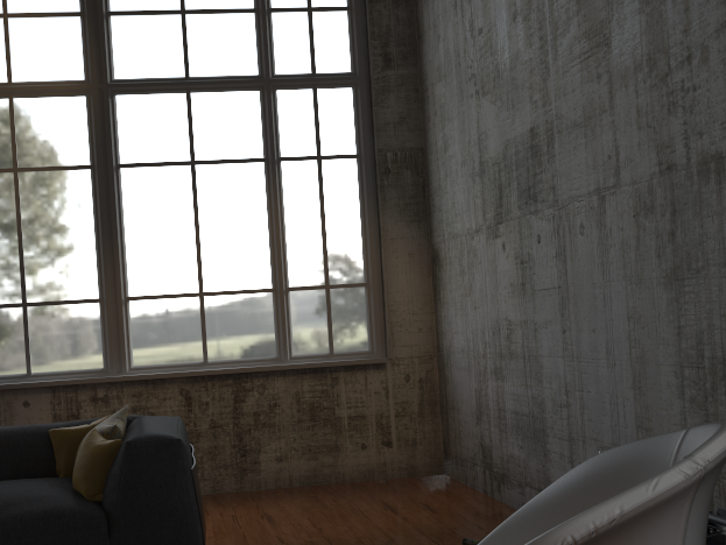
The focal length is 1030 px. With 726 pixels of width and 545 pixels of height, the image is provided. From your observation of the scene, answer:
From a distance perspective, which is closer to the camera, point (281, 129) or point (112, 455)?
point (112, 455)

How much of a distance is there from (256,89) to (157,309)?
75.4 inches

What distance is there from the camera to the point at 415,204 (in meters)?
8.39

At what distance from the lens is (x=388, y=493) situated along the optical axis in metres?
7.56

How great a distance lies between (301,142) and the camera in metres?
8.30

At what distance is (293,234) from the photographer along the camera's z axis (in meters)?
8.25

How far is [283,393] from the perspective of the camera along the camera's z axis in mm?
8084

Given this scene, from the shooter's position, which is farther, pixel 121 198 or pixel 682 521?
pixel 121 198

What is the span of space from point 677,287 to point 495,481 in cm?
287

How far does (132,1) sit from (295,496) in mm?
4031

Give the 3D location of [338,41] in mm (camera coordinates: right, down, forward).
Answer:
(-202, -1851, 8413)

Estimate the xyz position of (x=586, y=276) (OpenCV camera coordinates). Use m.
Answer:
(1.17, 0.02, 5.51)

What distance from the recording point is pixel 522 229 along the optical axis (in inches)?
251

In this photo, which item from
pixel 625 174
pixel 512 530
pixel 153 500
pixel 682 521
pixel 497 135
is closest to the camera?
pixel 682 521

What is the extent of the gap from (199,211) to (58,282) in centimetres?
122

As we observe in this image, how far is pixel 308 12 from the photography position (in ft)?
27.5

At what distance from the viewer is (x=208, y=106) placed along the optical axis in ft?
26.8

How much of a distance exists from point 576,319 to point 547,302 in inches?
16.1

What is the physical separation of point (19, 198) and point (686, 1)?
5.24m

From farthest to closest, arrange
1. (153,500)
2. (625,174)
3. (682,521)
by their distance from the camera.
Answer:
(625,174) → (153,500) → (682,521)

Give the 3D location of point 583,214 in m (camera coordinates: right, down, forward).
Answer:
(1.15, -0.30, 5.53)

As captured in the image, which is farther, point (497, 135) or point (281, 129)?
point (281, 129)

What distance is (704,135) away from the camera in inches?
171
